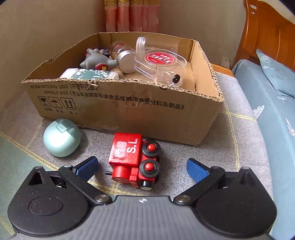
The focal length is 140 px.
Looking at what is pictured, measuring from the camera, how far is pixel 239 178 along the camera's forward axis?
2.59 inches

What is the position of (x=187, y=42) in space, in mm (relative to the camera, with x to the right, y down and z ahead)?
(106, -200, 270)

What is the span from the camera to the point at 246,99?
9.55 inches

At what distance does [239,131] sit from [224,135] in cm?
3.8

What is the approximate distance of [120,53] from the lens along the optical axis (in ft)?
0.713

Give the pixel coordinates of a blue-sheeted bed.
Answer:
(273, 120)

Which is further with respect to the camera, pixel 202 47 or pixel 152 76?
pixel 202 47

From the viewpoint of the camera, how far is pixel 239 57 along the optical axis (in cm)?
82.4

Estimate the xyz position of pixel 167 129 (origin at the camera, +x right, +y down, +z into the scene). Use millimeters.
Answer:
(26, 3, 147)

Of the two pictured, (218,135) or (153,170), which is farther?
(218,135)

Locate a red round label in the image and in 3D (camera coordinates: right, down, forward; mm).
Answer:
(160, 63), at (26, -93, 185)

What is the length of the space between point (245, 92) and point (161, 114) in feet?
2.981

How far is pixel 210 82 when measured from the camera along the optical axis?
137mm

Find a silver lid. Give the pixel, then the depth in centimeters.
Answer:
(124, 57), 20.9 centimeters

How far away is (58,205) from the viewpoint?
4.4cm

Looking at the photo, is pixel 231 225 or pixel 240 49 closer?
pixel 231 225

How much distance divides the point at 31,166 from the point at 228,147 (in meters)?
0.279

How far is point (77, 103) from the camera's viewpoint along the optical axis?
143 mm

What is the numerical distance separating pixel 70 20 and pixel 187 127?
534mm

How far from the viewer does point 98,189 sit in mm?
131
